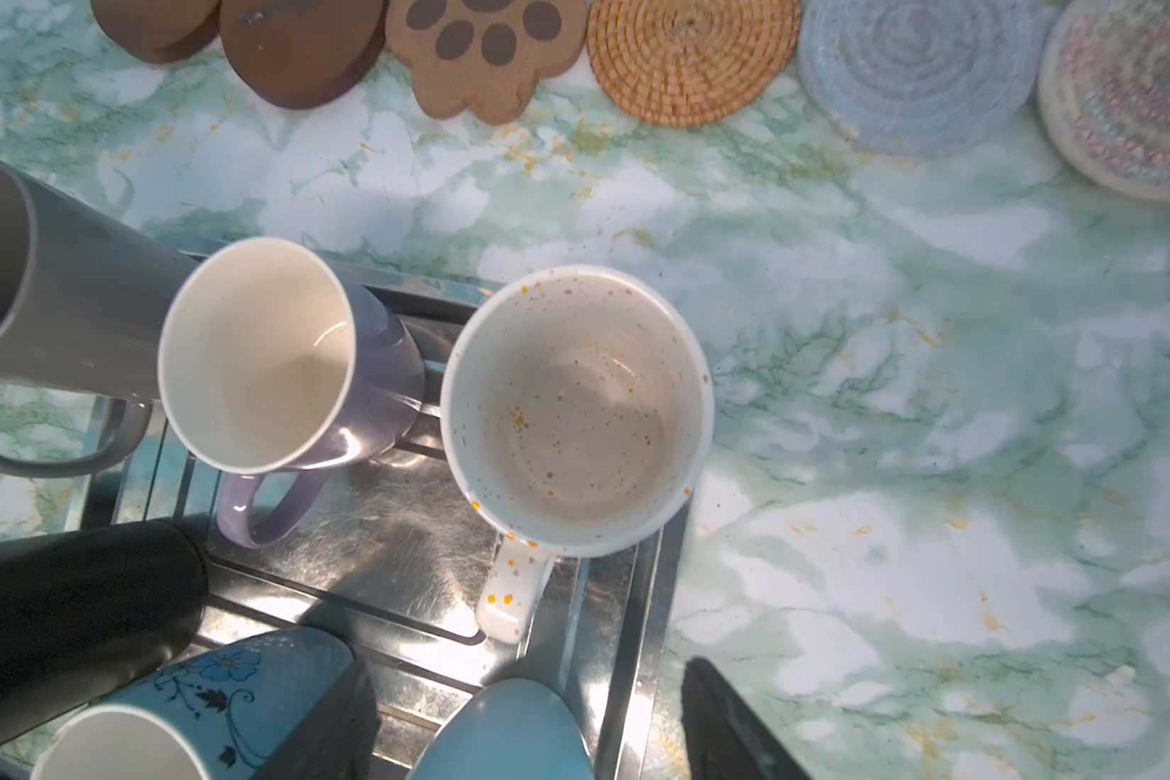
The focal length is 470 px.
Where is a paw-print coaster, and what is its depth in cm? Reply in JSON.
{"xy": [476, 48], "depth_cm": 26.8}
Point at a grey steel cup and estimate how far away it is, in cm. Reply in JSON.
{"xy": [22, 291], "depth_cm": 17.1}
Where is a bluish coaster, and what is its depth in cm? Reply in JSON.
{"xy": [921, 72], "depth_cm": 22.8}
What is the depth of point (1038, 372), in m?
0.216
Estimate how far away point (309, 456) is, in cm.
18.3
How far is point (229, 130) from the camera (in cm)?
30.0
